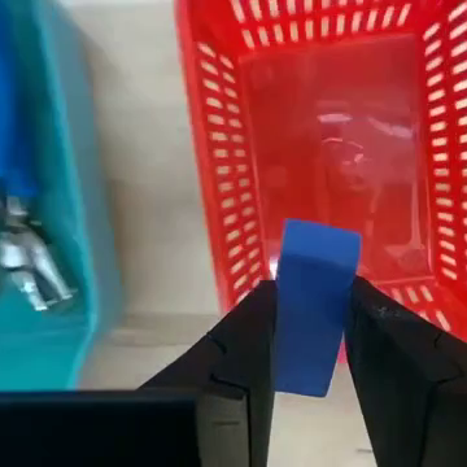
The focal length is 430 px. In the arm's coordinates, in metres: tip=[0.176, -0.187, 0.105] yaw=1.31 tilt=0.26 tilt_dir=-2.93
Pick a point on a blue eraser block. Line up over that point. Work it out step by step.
Blue eraser block: pixel (322, 248)
Where the gripper would land: (318, 304)
Offset right in the picture ≈ 0.000 m
Offset up in the picture ≈ 0.015 m
Picture right, in the arm's axes = (cos(yaw), sin(yaw)) = (cos(1.31), sin(1.31)) = (0.258, 0.966)
Picture up, in the arm's axes = (-sin(yaw), cos(yaw)) = (-0.966, 0.258)
Move = offset right · picture right + offset up · picture up = 0.000 · (0.258, 0.966) + 0.015 · (-0.966, 0.258) = (-0.014, 0.004) m
Target = tip + move = (0.176, -0.187) + (-0.014, 0.004) = (0.162, -0.183) m
Length of the move = √((-0.014)² + 0.004²) = 0.015 m
Already lined up (within 0.02 m)? 0.015 < 0.02, so yes
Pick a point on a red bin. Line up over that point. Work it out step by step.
Red bin: pixel (345, 86)
Where the gripper would land: (318, 304)
Offset right in the picture ≈ 0.009 m
Offset up in the picture ≈ 0.076 m
Picture right, in the arm's axes = (cos(yaw), sin(yaw)) = (cos(1.31), sin(1.31)) = (0.258, 0.966)
Picture up, in the arm's axes = (-sin(yaw), cos(yaw)) = (-0.966, 0.258)
Move = offset right · picture right + offset up · picture up = 0.009 · (0.258, 0.966) + 0.076 · (-0.966, 0.258) = (-0.071, 0.028) m
Target = tip + move = (0.176, -0.187) + (-0.071, 0.028) = (0.105, -0.159) m
Length of the move = √((-0.071)² + 0.028²) = 0.076 m
Already lined up (within 0.02 m)? 0.076 ≥ 0.02, so no
